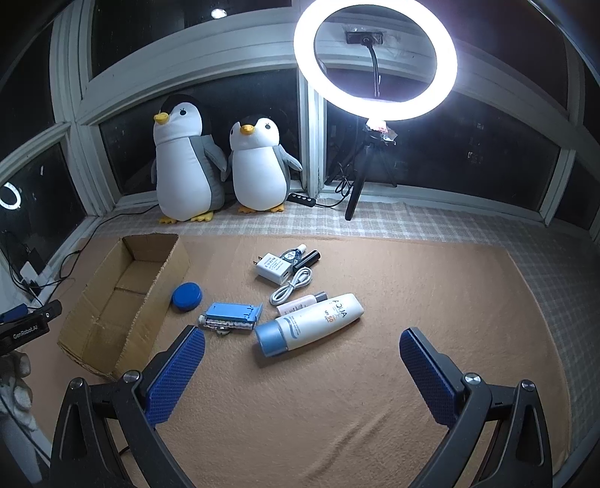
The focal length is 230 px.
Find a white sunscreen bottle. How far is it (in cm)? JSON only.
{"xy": [300, 327], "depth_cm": 27.1}
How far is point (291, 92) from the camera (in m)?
0.417
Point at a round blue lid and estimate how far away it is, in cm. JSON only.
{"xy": [186, 297], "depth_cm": 32.6}
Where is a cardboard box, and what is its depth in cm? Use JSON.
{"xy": [109, 332], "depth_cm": 27.7}
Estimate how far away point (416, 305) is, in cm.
31.6
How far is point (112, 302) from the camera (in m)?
0.323
